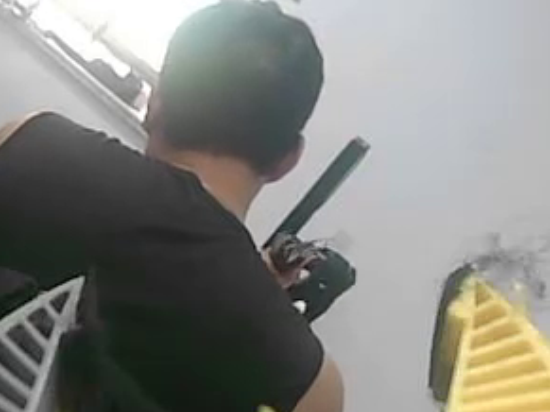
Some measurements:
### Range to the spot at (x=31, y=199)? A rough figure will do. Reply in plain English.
The spot at (x=31, y=199) sits 71 centimeters from the camera.

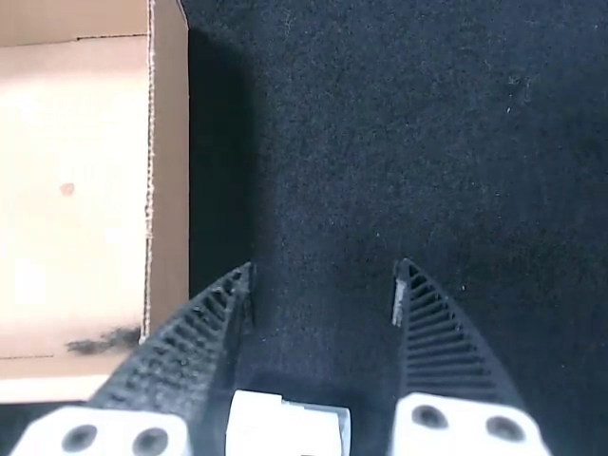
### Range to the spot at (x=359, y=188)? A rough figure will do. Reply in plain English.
The spot at (x=359, y=188) sits 18 centimeters from the camera.

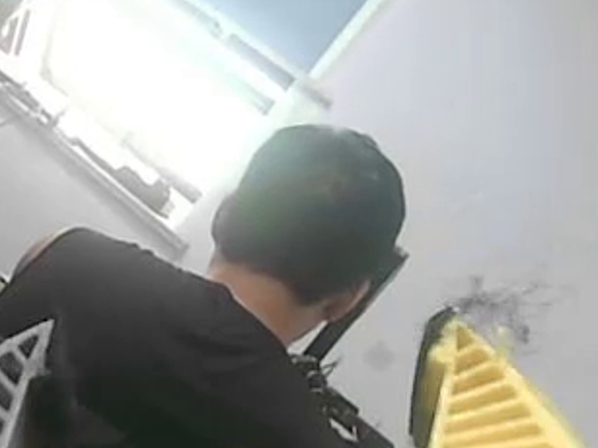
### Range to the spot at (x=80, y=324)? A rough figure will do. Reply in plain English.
The spot at (x=80, y=324) sits 72 centimeters from the camera.

